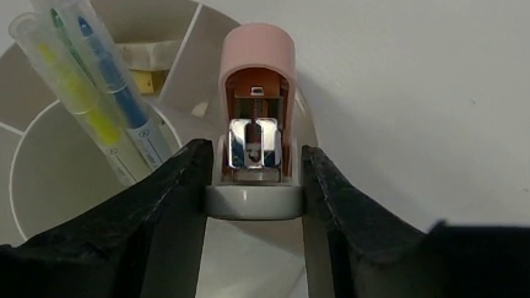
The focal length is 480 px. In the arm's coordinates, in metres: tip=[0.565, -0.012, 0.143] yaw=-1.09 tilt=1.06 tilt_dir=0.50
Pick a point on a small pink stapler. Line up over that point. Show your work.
Small pink stapler: pixel (258, 66)
Going straight down, the gripper lands at: (254, 155)
Error right in the picture ~ 0.003 m
Error up in the picture ~ 0.022 m
Picture right, in the arm's axes = (cos(yaw), sin(yaw)) = (cos(-1.09), sin(-1.09)) = (0.462, -0.887)
Picture up, in the arm's axes = (-sin(yaw), cos(yaw)) = (0.887, 0.462)
Move = error right * picture right + error up * picture up = 0.003 * (0.462, -0.887) + 0.022 * (0.887, 0.462) = (0.021, 0.008) m
Goal = tip + move = (0.565, -0.012) + (0.021, 0.008) = (0.586, -0.004) m
Length of the move = sqrt(0.021**2 + 0.008**2) = 0.022 m
Lined up already (within 0.02 m)? 0.022 >= 0.02, so no
